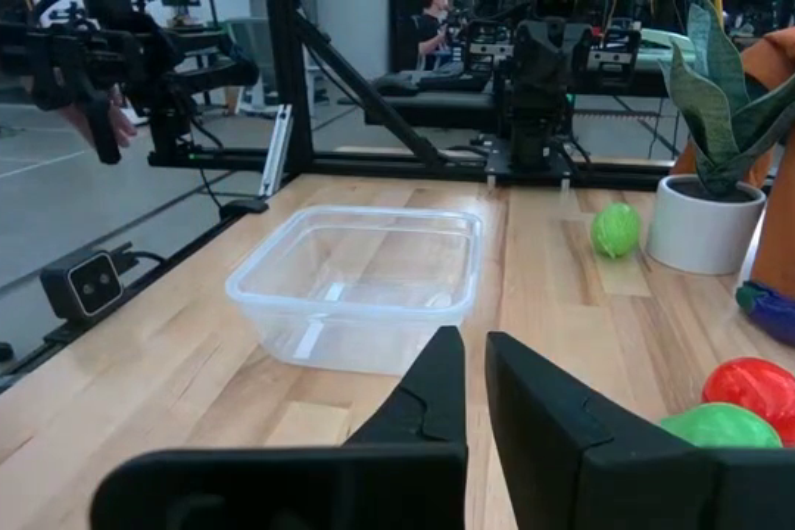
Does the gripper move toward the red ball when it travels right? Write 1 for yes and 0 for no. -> 1
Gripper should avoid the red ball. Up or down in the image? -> up
